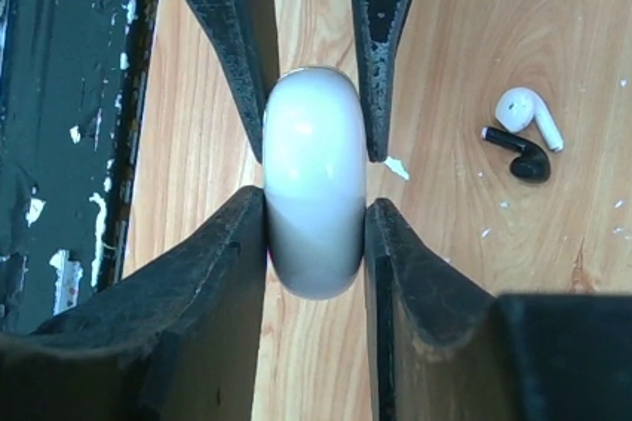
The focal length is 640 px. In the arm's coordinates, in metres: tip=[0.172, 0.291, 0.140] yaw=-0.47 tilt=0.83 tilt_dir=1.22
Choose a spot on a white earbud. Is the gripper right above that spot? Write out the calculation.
White earbud: at (519, 110)
Where the gripper would land: (315, 206)
Gap right in the image ~ 0.061 m
Gap up in the image ~ 0.020 m
Image right, in the arm's axes = (cos(yaw), sin(yaw)) = (cos(-0.47), sin(-0.47)) = (0.892, -0.453)
Image up, in the arm's axes = (-sin(yaw), cos(yaw)) = (0.453, 0.892)
Move = gap right * image right + gap up * image up = 0.061 * (0.892, -0.453) + 0.020 * (0.453, 0.892) = (0.063, -0.010) m
Goal = tip + move = (0.172, 0.291) + (0.063, -0.010) = (0.235, 0.281) m
Length of the move = sqrt(0.063**2 + (-0.010)**2) = 0.064 m
Lined up (within 0.02 m)? 0.064 >= 0.02, so no
